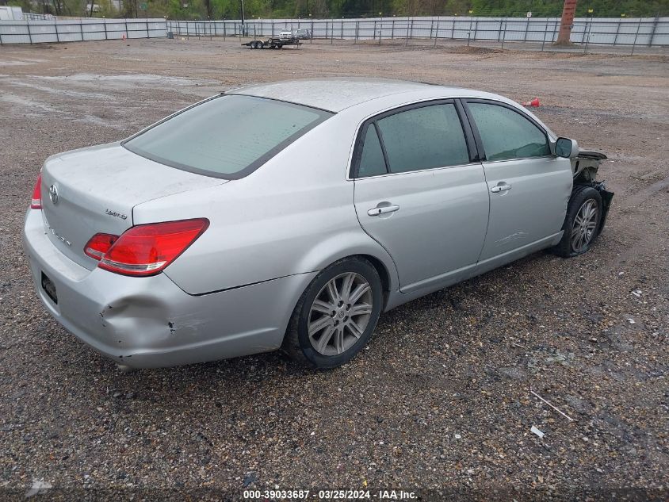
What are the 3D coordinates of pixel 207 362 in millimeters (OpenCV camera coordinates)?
(-713, 622, 3109)

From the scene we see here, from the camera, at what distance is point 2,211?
5.93m

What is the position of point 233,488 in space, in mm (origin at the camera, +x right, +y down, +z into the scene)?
(-448, 1055, 2461)

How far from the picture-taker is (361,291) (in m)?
3.31

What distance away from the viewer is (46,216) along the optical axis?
3212 mm

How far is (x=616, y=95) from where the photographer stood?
16.6 m

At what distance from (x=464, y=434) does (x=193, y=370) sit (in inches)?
62.4

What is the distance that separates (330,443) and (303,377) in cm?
59

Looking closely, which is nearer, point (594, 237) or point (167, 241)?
point (167, 241)

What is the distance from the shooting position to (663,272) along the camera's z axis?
16.0 feet

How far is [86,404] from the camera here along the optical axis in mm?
2952

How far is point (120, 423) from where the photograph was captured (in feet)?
9.27

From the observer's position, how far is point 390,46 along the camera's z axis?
45.1 metres

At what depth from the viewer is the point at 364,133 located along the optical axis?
330 cm

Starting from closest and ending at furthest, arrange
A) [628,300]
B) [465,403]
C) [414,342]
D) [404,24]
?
[465,403]
[414,342]
[628,300]
[404,24]

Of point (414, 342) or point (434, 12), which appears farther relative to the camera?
point (434, 12)

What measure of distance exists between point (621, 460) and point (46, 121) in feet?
38.5

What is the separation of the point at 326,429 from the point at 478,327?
1.53 meters

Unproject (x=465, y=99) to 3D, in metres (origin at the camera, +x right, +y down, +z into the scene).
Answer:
(0.94, -1.08, 3.98)

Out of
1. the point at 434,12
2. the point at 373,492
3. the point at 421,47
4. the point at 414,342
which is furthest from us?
the point at 434,12

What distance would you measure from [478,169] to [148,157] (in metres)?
2.18

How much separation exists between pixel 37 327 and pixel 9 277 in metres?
0.99

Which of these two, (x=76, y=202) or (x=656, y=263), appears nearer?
(x=76, y=202)
